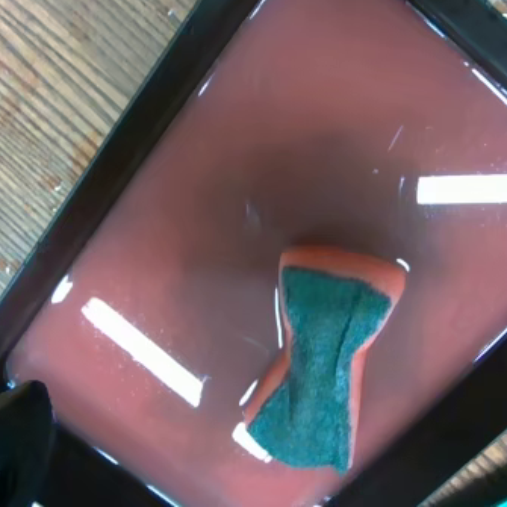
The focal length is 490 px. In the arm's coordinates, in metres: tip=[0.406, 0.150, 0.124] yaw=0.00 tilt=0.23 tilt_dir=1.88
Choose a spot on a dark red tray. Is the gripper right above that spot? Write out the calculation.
Dark red tray: pixel (155, 221)
Spot straight below the gripper: (309, 261)
Gap right in the image ≈ -0.069 m
Gap up in the image ≈ 0.009 m
Image right, in the arm's axes = (cos(yaw), sin(yaw)) = (cos(0.00), sin(0.00)) = (1.000, 0.000)
Image up, in the arm's axes = (-sin(yaw), cos(yaw)) = (0.000, 1.000)
Move = gap right · image right + gap up · image up = -0.069 · (1.000, 0.000) + 0.009 · (0.000, 1.000) = (-0.069, 0.009) m
New position = tip + move = (0.406, 0.150) + (-0.069, 0.009) = (0.337, 0.159) m
Distance to move = √((-0.069)² + 0.009²) = 0.070 m
Lined up (within 0.02 m)? 0.070 ≥ 0.02, so no
